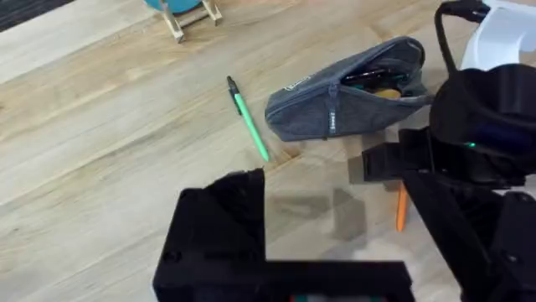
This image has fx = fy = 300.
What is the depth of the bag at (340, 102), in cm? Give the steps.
Actual span ≈ 23.3 cm
Endpoints: (273, 130), (421, 70)
Span in pixels = √((421 − 273)² + (130 − 70)²) = 160 px
Depth = focal length × actual span ÷ span in pixels = 300 × 23.3 ÷ 160 = 43.7 cm
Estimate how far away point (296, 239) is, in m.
0.433
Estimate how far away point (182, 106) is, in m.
0.474
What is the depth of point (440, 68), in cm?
49.0
